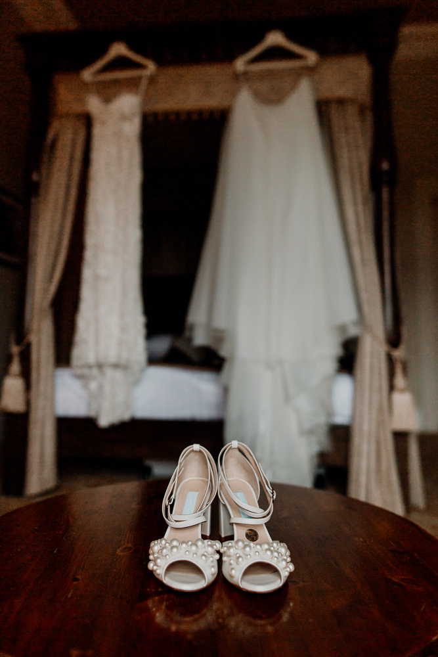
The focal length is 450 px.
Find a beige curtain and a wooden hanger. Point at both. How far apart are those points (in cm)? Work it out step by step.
Beige curtain: pixel (372, 340), depth ≈ 222.8 cm
Wooden hanger: pixel (278, 64), depth ≈ 235.6 cm
Offset in the image plane ≈ 150.7 cm
Depth offset = 235.6 − 222.8 = 12.8 cm
Distance = √(offset in the image plane² + depth offset²) = √(150.7² + 12.8²) = 151.2 cm
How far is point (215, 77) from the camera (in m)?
2.483
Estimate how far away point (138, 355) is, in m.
2.394
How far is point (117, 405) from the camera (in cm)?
233.6
